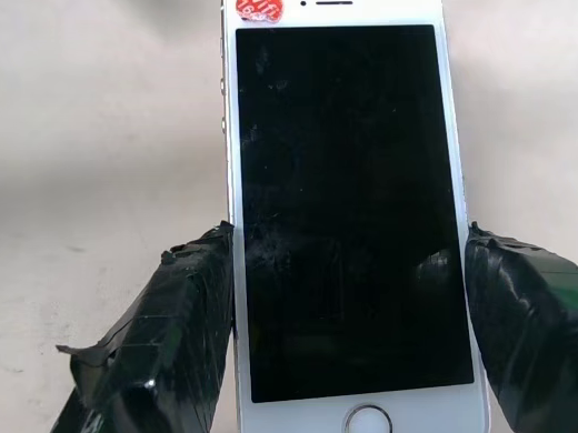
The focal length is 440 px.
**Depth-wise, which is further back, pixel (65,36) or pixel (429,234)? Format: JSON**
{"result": "pixel (65,36)"}

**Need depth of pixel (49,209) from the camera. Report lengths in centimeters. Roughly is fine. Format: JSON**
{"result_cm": 13}

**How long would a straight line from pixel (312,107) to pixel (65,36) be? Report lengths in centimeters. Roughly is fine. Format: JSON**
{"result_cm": 9}

